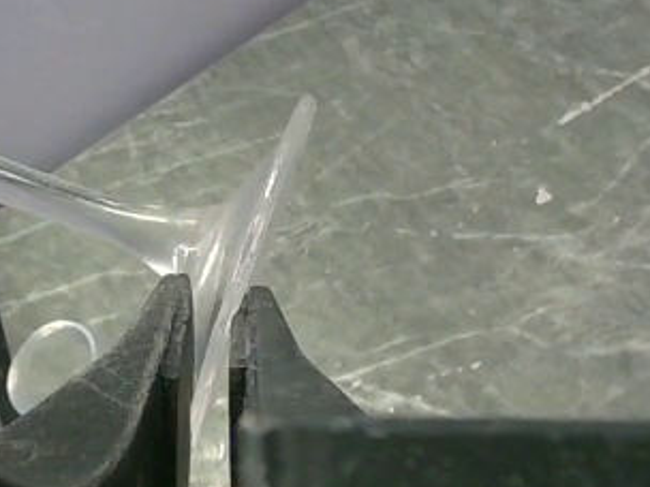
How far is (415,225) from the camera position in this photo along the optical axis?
641 millimetres

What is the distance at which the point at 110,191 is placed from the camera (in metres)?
0.77

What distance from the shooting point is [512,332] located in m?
0.57

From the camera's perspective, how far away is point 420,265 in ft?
2.04

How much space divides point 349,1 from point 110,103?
0.848 ft

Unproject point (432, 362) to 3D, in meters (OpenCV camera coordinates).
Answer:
(0.072, 0.080, 0.583)

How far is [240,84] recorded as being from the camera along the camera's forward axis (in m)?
0.78

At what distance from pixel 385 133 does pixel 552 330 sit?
21.8 cm

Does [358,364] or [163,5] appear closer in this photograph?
[358,364]

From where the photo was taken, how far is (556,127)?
642 millimetres

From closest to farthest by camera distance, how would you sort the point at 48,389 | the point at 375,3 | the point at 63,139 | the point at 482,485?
the point at 482,485 < the point at 48,389 < the point at 375,3 < the point at 63,139

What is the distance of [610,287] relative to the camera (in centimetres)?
56.8

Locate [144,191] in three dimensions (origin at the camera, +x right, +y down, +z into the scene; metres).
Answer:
(-0.165, -0.048, 0.756)

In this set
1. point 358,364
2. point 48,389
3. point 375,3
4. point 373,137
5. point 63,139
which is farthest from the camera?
point 63,139

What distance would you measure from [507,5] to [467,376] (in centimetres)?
33.1

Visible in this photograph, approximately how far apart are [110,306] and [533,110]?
1.241ft

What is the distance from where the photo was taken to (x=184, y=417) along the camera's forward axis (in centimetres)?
8.5

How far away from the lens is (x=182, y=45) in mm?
821

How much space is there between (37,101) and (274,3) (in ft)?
0.84

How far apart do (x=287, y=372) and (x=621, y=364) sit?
48.3cm

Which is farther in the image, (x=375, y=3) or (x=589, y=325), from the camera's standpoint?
(x=375, y=3)

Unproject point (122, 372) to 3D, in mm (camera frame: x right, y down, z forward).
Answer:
(-24, 15, 98)

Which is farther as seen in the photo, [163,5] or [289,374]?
[163,5]
